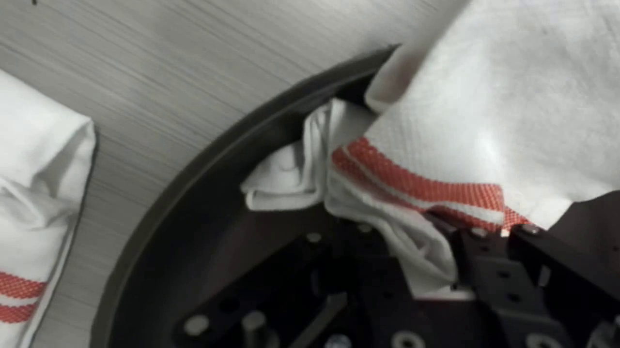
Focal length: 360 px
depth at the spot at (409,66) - 0.124 m
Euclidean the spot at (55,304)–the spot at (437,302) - 0.201 m
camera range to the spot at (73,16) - 0.153 m
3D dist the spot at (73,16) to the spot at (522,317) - 0.194 m
